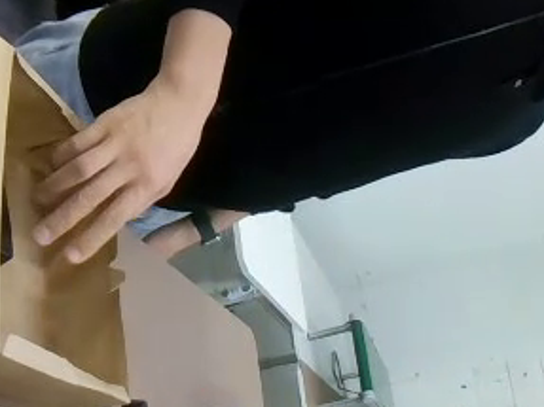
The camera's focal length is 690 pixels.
Q1. What's the as-the-crow-flies distance from the spot at (503, 265) to the spot at (510, 220), in m? A rough figure will do.
A1. about 0.3 m

Q2. What's the as-the-crow-flies distance from the spot at (446, 377) to the spot at (31, 190), in m? A rough figure will do.
A2. about 3.1 m

Q3. What's the as-the-crow-flies distance from the spot at (421, 247) to the spot at (254, 358), in m? A rough figure will do.
A3. about 2.5 m

Q4. Quick one: depth of the spot at (31, 190), in m? A rough figure will do.
A4. about 0.6 m

